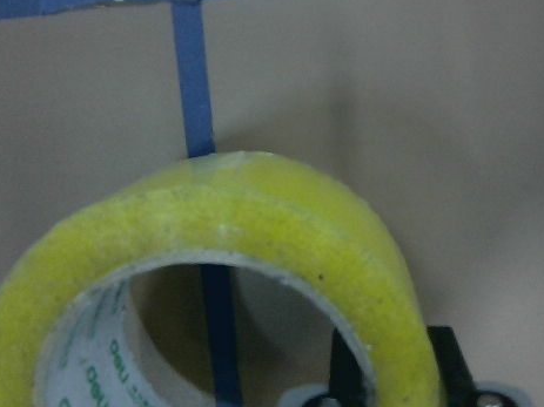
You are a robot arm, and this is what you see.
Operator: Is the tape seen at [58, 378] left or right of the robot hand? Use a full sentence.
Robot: For alignment with the tape seen at [58, 378], the direction of travel is left.
